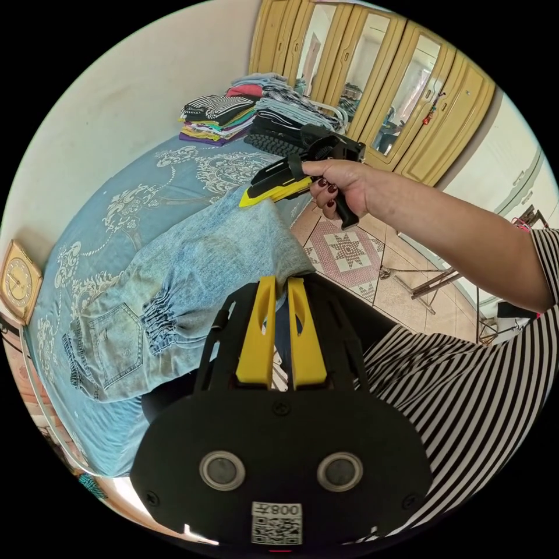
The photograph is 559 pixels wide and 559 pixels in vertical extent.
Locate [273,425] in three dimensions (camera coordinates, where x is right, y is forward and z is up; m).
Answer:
(-0.003, 0.042, -0.046)

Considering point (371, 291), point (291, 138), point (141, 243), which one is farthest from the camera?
point (371, 291)

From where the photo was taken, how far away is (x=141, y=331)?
295 millimetres

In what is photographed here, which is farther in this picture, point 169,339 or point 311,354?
point 169,339

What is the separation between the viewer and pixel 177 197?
1.618ft

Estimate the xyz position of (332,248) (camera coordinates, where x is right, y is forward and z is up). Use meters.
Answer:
(0.379, 1.214, 0.280)

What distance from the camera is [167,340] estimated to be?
29.6 centimetres

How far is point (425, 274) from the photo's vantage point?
53.78 inches

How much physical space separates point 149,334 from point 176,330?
0.08 metres

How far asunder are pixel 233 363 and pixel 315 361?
1.46 inches

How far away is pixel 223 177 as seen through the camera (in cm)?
55.6

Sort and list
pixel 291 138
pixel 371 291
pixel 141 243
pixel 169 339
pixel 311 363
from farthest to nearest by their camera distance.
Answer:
pixel 371 291
pixel 291 138
pixel 141 243
pixel 169 339
pixel 311 363

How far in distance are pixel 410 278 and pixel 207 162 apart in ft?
5.93

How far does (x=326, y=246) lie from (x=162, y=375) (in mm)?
1218

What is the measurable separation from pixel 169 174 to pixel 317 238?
1.05 m

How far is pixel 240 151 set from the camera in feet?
2.16

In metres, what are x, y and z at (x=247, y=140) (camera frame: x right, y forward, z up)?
(-0.193, 0.672, 0.791)

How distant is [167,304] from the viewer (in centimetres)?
32.4

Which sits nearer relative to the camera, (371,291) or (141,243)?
(141,243)

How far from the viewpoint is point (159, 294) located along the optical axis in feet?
1.08

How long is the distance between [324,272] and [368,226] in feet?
2.63

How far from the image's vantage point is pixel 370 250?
1303 millimetres

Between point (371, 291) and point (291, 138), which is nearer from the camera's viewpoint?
point (291, 138)
